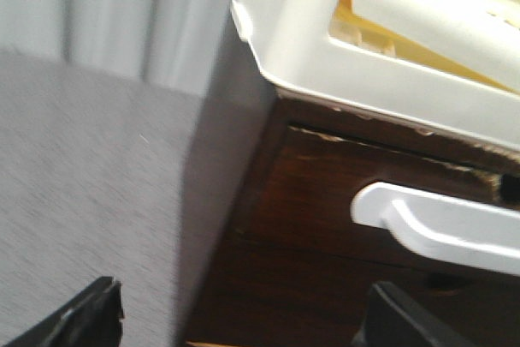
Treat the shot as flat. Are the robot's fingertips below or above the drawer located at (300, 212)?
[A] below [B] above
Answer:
A
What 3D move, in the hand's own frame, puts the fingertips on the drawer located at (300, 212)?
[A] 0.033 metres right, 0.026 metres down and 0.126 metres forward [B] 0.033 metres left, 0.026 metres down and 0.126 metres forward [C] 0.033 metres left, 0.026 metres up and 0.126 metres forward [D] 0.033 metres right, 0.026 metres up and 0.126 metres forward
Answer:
A
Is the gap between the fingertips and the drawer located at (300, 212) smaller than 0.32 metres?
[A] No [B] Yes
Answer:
B
